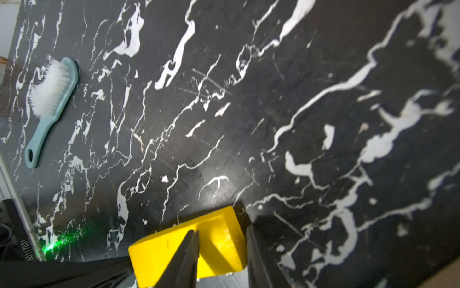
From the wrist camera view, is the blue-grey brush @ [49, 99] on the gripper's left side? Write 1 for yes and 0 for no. 1
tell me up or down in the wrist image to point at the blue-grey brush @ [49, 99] Up, in its own frame.
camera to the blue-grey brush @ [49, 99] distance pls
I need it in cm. Looks like 16.9cm.
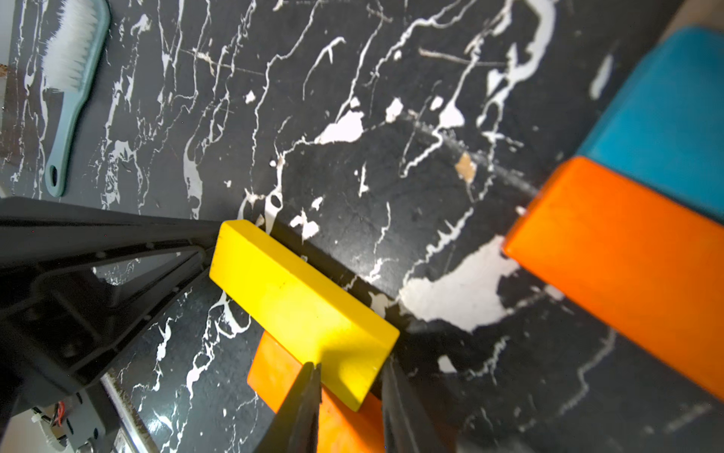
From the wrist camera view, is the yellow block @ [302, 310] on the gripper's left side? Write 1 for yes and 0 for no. 1
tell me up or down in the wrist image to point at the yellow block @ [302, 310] Up, in its own frame.
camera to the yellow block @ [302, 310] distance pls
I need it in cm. Looks like 9.1cm.
